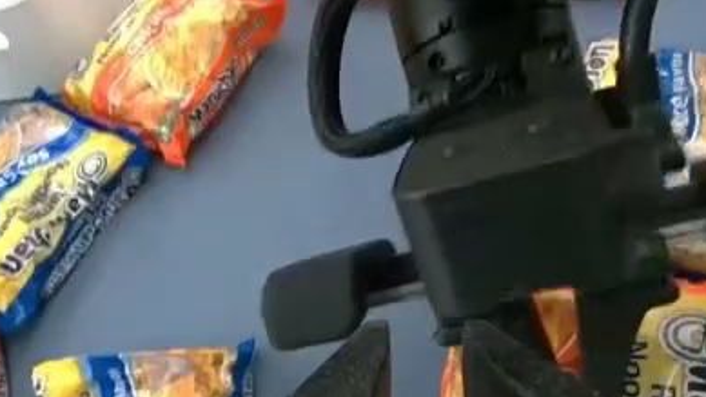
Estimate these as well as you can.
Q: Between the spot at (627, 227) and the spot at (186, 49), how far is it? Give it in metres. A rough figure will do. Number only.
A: 0.31
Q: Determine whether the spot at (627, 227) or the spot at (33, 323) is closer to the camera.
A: spot at (627, 227)
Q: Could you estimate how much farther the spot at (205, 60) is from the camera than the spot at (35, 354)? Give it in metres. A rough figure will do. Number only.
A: 0.05
